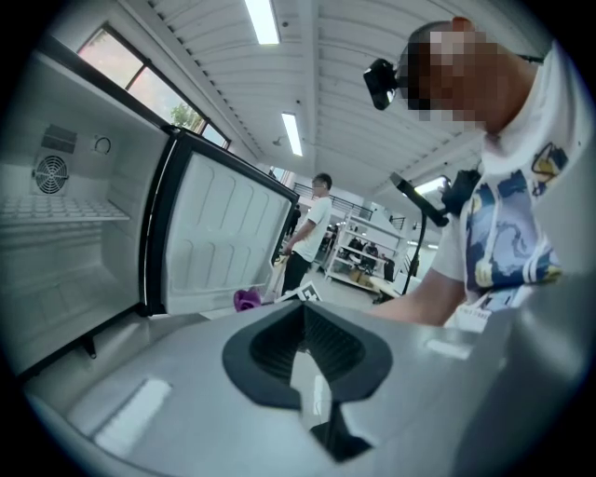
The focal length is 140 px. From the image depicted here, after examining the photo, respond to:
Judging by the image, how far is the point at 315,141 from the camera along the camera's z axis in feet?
7.656

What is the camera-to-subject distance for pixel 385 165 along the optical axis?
2330mm

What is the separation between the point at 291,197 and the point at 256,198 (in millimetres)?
135

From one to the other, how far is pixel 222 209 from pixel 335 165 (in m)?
3.414

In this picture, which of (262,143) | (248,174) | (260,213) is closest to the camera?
(248,174)

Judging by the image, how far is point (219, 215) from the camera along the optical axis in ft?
1.037

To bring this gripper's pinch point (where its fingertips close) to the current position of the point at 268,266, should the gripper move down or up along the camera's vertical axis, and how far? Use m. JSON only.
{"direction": "down", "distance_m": 0.066}

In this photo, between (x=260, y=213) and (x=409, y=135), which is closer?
(x=260, y=213)

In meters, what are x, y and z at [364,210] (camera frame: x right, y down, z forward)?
(2.032, -0.705, 4.109)

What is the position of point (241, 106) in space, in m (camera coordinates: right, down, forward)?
(-1.058, -2.321, 1.955)

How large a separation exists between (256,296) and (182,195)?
302 mm

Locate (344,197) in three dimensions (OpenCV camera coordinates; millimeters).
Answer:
(1422, -1133, 4267)

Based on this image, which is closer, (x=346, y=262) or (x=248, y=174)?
(x=248, y=174)

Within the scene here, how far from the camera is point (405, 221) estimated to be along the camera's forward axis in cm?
366.1

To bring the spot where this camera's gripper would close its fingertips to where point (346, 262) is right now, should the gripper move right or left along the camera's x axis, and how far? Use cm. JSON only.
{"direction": "right", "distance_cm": 120.9}

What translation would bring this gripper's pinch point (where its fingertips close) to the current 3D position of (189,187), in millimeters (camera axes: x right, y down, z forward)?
(-232, -145, 127)

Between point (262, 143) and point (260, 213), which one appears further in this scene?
point (262, 143)

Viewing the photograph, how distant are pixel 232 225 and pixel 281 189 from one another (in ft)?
0.614

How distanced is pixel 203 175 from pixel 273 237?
277 millimetres

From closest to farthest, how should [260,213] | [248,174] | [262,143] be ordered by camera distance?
[248,174] → [260,213] → [262,143]

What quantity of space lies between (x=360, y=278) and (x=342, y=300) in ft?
3.434

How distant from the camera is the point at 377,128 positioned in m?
1.559

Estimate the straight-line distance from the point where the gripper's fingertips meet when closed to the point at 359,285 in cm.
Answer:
367.8

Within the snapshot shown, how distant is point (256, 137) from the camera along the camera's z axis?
299.7 cm

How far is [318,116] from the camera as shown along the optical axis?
1764 mm

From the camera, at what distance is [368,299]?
278.6 cm

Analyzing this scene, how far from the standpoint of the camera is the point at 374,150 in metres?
2.070
